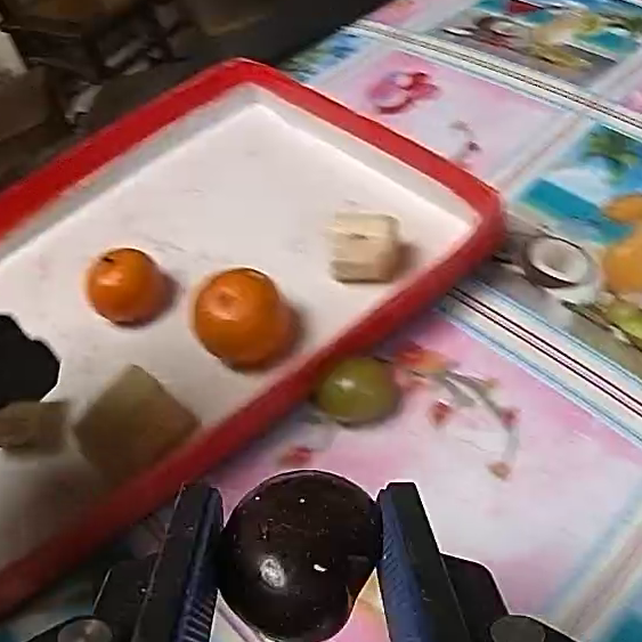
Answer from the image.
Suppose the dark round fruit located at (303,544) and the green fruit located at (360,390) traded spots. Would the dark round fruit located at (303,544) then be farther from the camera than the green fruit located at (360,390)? yes
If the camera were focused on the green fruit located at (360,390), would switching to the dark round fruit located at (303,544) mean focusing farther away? no
